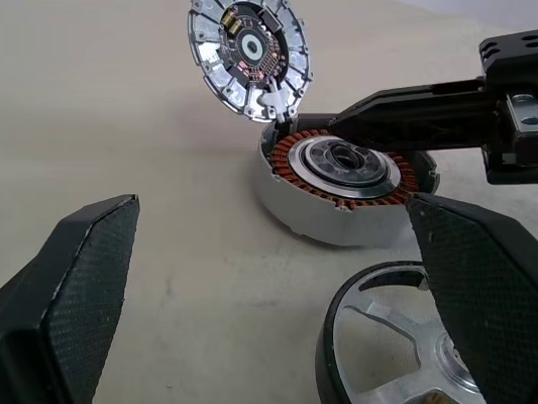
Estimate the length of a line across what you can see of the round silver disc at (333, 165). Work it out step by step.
True size ≈ 5.7 cm
Opposite edges: (291, 150), (396, 187)
Apparent size = √((396 − 291)² + (187 − 150)²) = 111 px
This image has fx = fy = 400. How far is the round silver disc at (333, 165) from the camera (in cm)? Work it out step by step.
Distance = focal length × true size ÷ apparent size = 400 × 5.7 ÷ 111 = 20.5 cm
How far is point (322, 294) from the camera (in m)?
0.17
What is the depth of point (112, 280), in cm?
8.3
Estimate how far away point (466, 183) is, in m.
0.25
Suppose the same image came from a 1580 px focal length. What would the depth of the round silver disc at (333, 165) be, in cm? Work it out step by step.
Distance = focal length × true size ÷ apparent size = 1580 × 5.7 ÷ 111 = 81.1 cm
